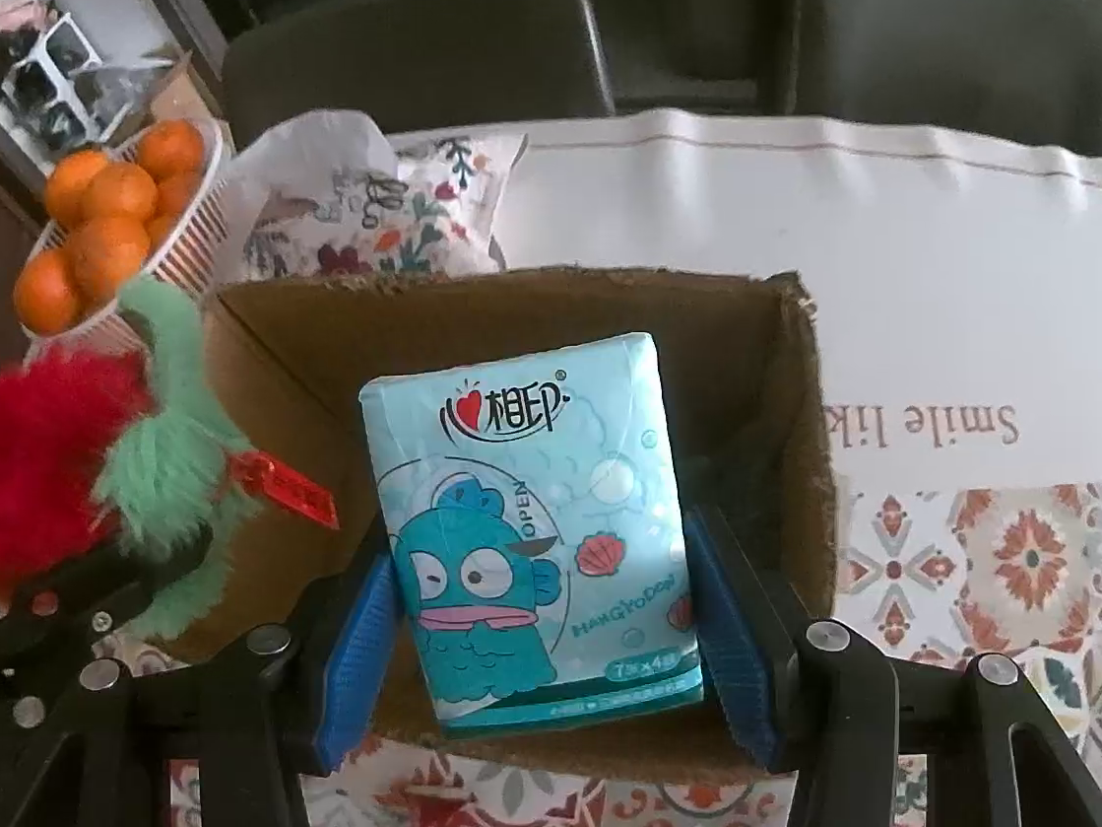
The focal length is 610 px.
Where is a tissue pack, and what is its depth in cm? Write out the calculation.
Position in the image: (536, 529)
Opposite edges: (394, 567), (683, 516)
Apparent size = sqrt((683 - 394)^2 + (567 - 516)^2) = 293 px
Real size ≈ 5.1 cm
Distance = focal length * real size / apparent size = 610 * 5.1 / 293 = 10.6 cm
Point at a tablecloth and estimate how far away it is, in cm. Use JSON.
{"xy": [929, 426], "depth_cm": 29.4}
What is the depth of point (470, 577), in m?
0.100
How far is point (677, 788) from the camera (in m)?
0.234
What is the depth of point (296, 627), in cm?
8.3
